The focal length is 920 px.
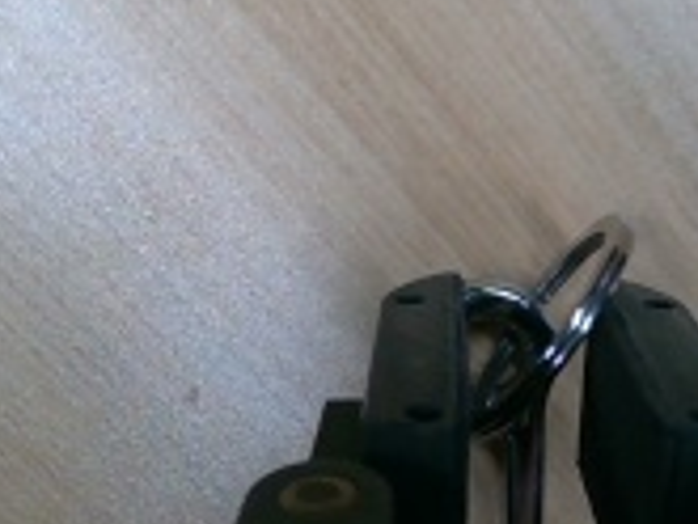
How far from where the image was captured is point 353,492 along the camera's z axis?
71mm

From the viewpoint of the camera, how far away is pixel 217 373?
12.2 cm

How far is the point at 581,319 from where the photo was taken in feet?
0.32

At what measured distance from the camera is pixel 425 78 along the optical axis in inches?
4.52

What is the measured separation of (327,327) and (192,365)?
1.9 cm

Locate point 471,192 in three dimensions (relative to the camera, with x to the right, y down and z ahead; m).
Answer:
(0.016, -0.009, 0.116)

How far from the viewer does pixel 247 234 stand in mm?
119

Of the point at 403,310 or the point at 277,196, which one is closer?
the point at 403,310

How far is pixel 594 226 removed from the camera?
0.12 m

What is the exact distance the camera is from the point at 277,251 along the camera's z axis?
0.392 ft

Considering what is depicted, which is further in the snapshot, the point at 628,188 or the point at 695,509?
the point at 628,188

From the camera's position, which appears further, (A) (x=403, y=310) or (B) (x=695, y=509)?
(A) (x=403, y=310)

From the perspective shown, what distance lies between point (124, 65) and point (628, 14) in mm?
62

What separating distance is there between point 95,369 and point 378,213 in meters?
0.04

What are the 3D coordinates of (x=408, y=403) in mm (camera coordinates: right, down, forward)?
(5, 12, 77)

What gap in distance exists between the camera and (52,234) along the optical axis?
0.12 metres

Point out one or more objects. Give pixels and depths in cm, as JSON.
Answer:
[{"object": "metal clip", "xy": [568, 285], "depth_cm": 11.1}]
